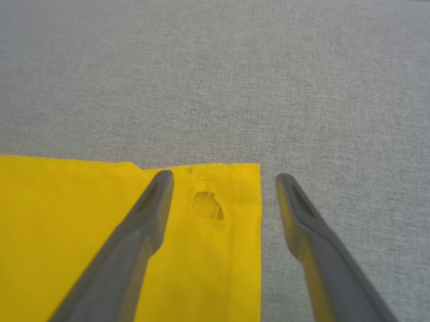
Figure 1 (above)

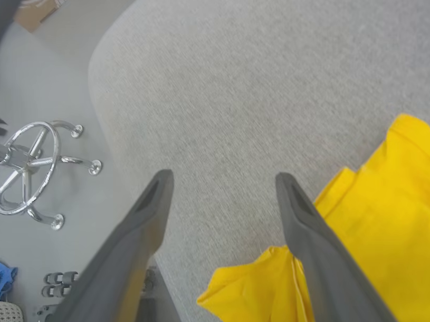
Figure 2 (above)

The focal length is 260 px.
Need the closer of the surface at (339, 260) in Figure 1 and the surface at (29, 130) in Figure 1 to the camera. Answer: The surface at (339, 260) in Figure 1
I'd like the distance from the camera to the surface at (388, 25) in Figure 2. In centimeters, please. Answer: About 18.3 cm
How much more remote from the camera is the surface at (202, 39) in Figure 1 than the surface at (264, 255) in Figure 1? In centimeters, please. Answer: About 8.0 cm
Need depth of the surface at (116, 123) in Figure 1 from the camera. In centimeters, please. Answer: About 19.4 cm
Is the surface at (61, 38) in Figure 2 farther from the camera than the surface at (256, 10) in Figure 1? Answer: Yes
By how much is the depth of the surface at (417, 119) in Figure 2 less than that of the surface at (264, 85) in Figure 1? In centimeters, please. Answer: 5.4 cm
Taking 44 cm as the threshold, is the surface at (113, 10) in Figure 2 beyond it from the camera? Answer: Yes
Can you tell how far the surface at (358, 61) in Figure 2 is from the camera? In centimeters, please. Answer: About 18.3 cm
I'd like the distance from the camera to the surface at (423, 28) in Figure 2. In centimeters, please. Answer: About 17.2 cm
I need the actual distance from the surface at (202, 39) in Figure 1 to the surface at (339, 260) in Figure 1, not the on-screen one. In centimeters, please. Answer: About 21.0 cm
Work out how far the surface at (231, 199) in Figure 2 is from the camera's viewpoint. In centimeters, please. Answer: About 19.9 cm
